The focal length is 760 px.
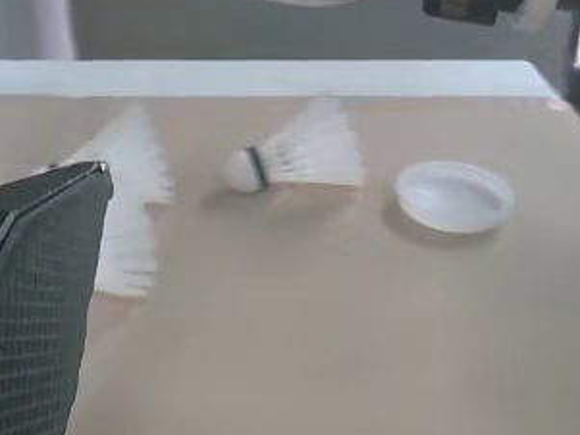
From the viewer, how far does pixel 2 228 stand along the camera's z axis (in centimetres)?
7.2

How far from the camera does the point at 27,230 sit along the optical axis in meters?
0.075

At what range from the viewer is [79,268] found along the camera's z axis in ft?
0.286

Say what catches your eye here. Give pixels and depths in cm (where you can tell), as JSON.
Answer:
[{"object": "shuttlecocks", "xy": [291, 154], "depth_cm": 44.0}, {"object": "white lid", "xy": [453, 195]}]

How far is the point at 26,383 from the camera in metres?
0.073
